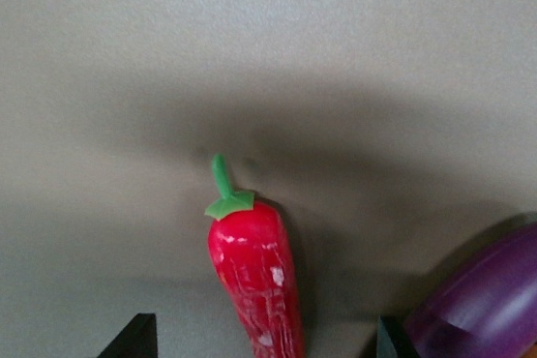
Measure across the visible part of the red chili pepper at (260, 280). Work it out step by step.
Real size: about 2.8 cm
Edges: (225, 288), (294, 274)
Size in the image = sqrt((294 - 225)^2 + (288 - 274)^2) = 70 px
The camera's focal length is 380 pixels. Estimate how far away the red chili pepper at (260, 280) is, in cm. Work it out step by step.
Depth = focal length * real size / size in the image = 380 * 2.8 / 70 = 15.2 cm
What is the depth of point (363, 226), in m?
0.162
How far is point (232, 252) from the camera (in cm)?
14.1
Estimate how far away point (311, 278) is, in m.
0.171
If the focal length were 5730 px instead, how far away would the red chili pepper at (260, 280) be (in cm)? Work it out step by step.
Depth = focal length * real size / size in the image = 5730 * 2.8 / 70 = 229.2 cm
